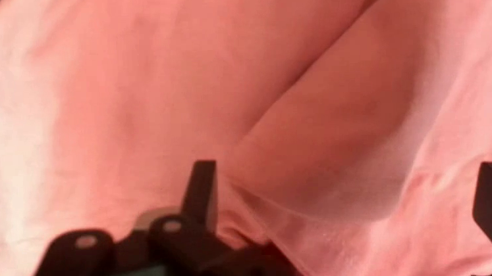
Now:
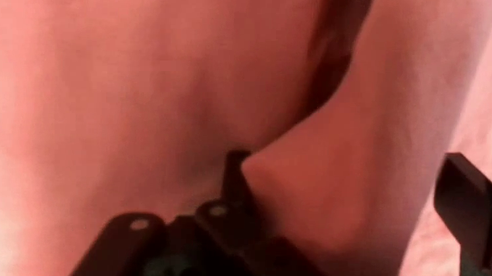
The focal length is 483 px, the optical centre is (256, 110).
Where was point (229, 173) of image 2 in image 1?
on the gripper
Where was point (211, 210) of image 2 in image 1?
on the gripper
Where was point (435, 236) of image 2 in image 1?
out of view
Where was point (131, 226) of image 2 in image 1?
on the gripper
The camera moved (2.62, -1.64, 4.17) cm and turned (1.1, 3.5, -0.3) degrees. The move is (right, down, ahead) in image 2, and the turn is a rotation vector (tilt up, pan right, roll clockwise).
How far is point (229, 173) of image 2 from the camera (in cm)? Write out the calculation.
Match in image 1: it moves with the camera, so can't triangulate
Estimated depth ≈ 14.5 cm
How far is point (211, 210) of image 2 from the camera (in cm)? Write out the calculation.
Match in image 1: it moves with the camera, so can't triangulate
Estimated depth ≈ 11.9 cm
